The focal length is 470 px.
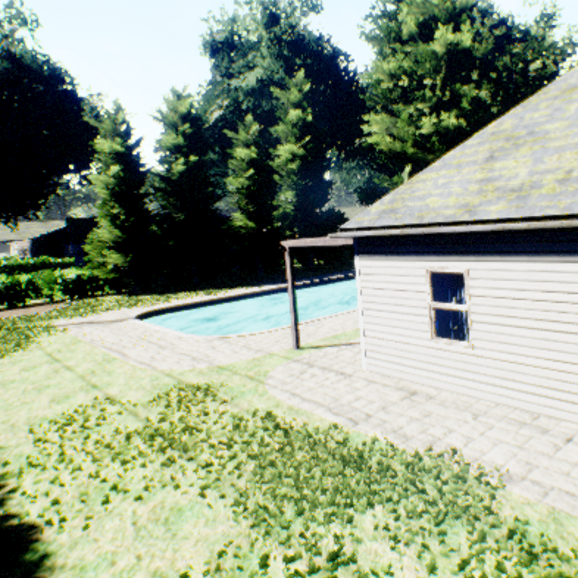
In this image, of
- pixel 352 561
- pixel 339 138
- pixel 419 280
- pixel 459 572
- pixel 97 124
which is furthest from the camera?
pixel 339 138

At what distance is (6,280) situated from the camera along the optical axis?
3094 cm

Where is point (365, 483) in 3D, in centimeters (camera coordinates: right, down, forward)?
(108, 259, 650)

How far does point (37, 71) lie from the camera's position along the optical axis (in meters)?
44.1

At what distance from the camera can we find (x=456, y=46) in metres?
33.0

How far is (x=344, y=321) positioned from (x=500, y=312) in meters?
9.31

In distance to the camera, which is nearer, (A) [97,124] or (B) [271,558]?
(B) [271,558]

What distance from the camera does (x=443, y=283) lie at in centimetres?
956

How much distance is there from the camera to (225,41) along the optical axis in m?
51.2

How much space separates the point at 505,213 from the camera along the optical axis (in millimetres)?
7603

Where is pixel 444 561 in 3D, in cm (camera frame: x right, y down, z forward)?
(166, 281, 498)

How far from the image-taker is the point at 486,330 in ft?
27.8

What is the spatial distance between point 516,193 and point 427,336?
11.4ft

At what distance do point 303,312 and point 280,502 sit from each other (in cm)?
2398

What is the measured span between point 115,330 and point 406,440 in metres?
15.2

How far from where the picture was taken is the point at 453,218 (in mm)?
8456

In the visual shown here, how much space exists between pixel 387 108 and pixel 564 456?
37.0 meters

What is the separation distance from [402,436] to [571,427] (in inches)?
108

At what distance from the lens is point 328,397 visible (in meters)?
9.95

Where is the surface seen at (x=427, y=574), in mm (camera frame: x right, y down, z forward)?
(1425, 2846, 4844)

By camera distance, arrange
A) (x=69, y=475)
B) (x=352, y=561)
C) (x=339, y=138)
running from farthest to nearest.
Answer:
(x=339, y=138)
(x=69, y=475)
(x=352, y=561)

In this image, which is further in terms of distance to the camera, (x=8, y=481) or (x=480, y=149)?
(x=480, y=149)

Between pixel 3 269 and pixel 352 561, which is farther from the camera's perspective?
pixel 3 269
